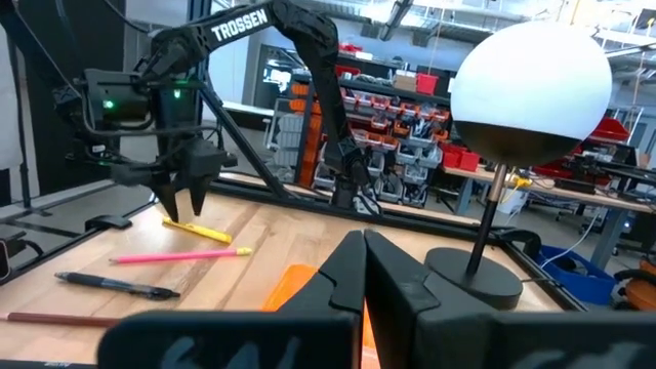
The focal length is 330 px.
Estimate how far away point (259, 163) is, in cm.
73.1
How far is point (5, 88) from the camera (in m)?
1.99
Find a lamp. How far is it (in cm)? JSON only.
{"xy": [534, 81], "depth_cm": 41.0}
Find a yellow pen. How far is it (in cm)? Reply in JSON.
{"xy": [201, 231], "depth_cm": 54.8}
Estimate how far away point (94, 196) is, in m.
2.66
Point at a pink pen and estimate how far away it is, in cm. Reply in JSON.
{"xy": [147, 257], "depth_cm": 44.7}
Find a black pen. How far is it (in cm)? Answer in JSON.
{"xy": [151, 292], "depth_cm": 37.7}
